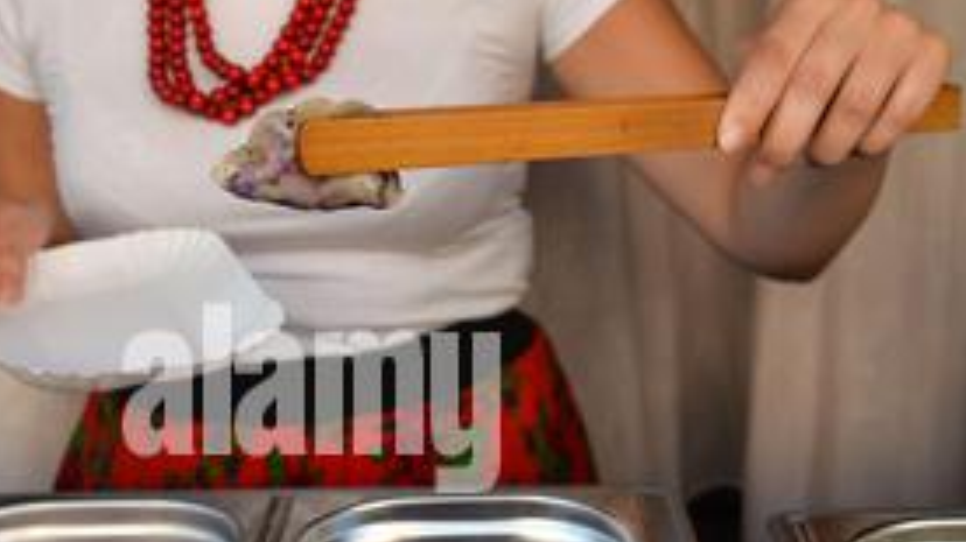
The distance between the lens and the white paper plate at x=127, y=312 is 98 cm.
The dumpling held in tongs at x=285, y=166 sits 87 cm from the camera.
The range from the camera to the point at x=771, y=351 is 108 cm.
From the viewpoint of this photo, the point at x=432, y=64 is 98 cm away.
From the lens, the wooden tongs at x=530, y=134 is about 80 cm away.
